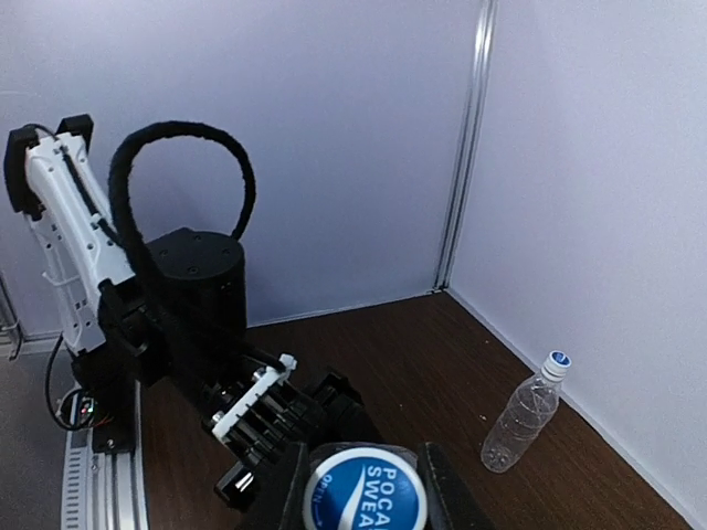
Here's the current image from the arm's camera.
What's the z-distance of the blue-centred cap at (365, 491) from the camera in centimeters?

about 7.3 centimetres

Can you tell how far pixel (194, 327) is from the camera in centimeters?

about 19.4 centimetres

